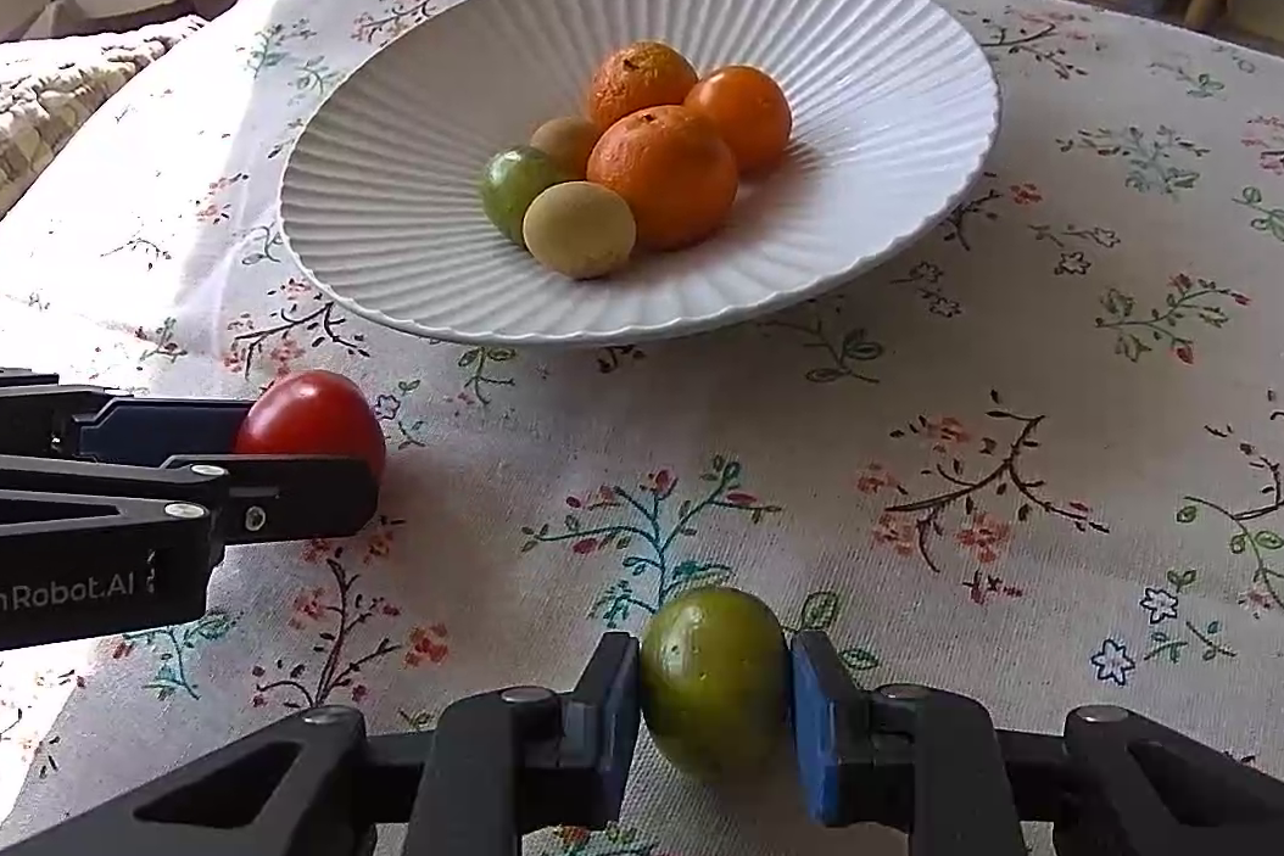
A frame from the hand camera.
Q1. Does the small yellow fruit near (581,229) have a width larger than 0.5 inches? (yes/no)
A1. yes

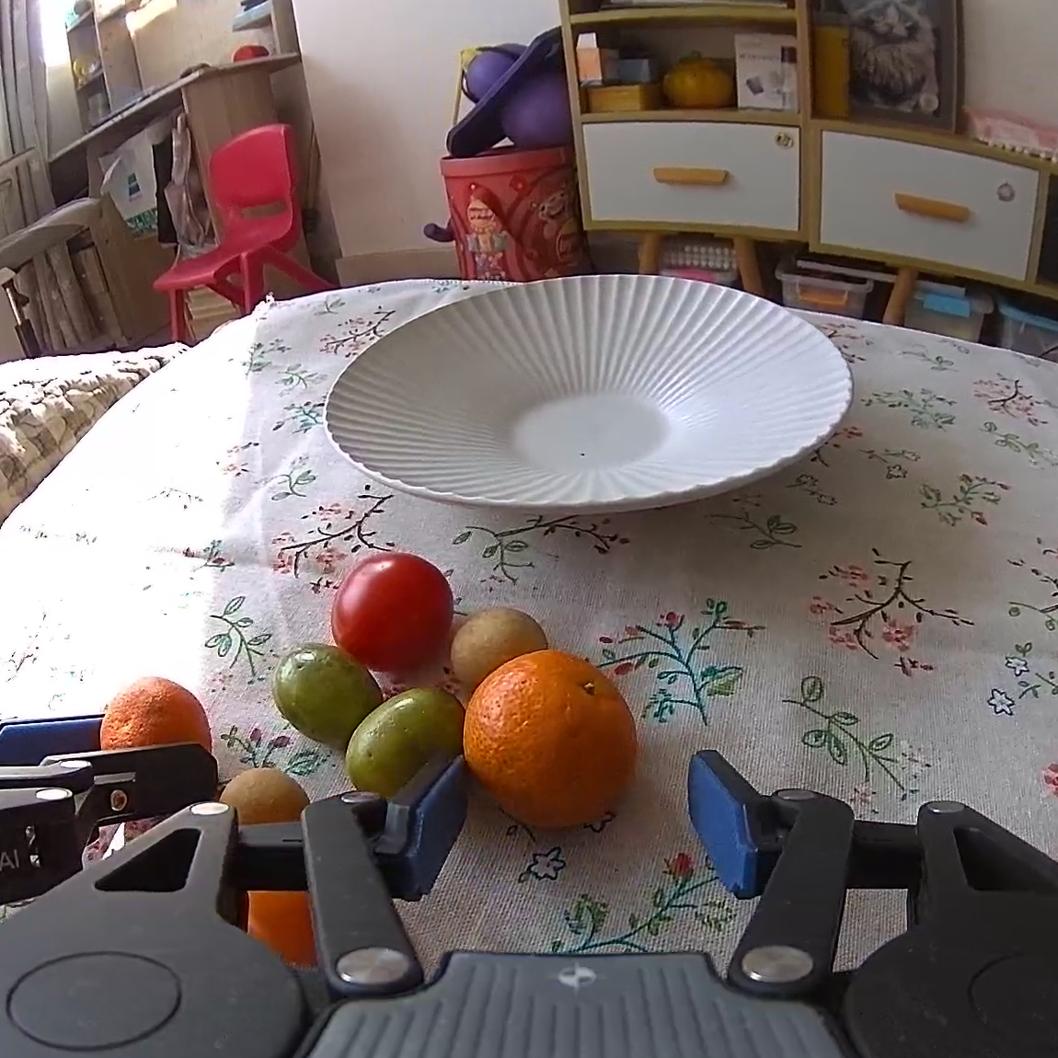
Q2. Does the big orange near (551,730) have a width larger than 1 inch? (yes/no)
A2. yes

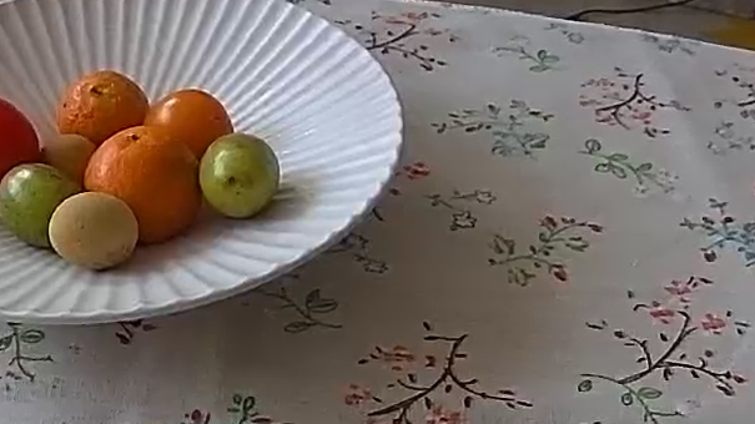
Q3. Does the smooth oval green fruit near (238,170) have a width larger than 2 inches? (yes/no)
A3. no

